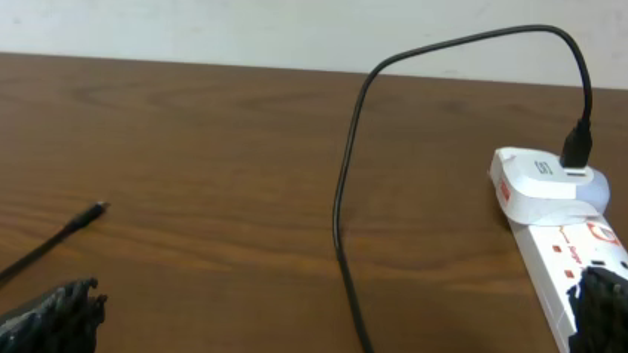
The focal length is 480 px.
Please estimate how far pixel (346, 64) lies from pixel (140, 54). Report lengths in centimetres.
26.6 centimetres

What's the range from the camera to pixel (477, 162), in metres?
0.439 metres

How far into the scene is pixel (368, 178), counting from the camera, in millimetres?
418 millimetres

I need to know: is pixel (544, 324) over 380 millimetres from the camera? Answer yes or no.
no

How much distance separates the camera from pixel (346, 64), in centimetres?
59.6 centimetres

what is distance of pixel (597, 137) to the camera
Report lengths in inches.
19.2 inches

